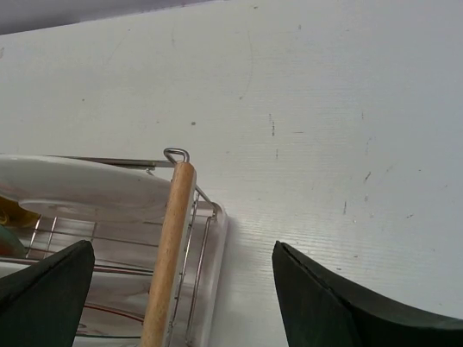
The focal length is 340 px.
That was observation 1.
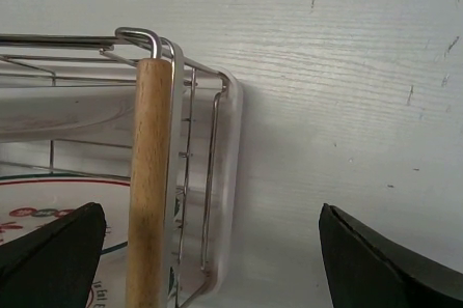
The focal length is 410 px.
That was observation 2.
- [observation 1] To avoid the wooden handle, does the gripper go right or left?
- Right
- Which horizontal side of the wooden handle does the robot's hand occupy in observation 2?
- Right
